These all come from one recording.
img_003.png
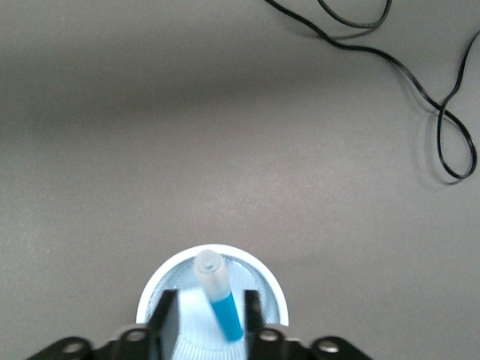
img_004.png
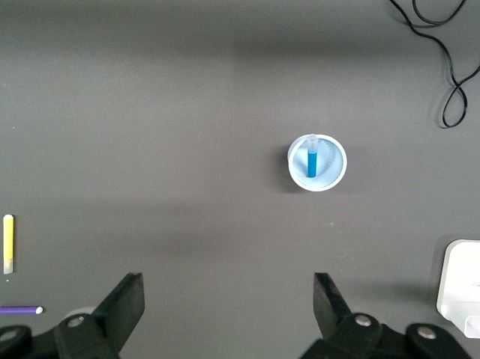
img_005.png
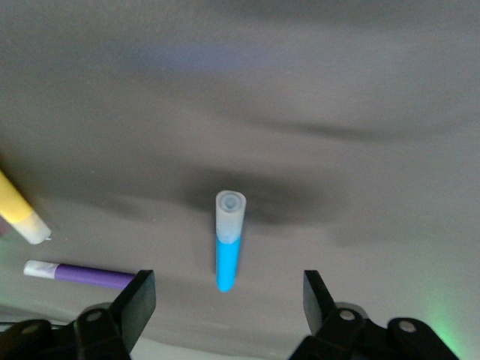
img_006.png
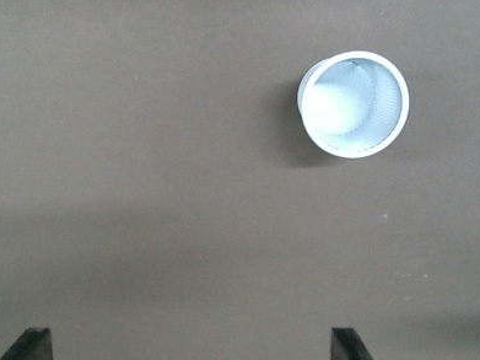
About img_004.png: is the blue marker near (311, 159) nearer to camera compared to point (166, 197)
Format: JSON {"answer": true}
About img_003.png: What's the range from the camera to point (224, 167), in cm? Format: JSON {"answer_cm": 32.7}
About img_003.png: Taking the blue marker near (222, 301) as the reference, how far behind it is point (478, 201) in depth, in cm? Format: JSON {"answer_cm": 10.1}
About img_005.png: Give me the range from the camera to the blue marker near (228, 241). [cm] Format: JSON {"answer_cm": 18.0}
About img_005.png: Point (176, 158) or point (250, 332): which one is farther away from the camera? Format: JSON {"answer": "point (250, 332)"}
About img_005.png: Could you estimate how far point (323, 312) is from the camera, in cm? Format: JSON {"answer_cm": 11.5}
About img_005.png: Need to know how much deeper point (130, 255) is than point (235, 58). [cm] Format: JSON {"answer_cm": 15.8}
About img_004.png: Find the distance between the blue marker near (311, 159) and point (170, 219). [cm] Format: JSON {"answer_cm": 30.8}
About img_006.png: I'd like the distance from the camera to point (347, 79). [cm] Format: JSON {"answer_cm": 49.7}
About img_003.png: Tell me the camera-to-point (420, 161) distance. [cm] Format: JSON {"answer_cm": 34.5}
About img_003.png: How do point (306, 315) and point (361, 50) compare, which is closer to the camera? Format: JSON {"answer": "point (306, 315)"}
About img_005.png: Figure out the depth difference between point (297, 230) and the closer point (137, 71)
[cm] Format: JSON {"answer_cm": 7.3}
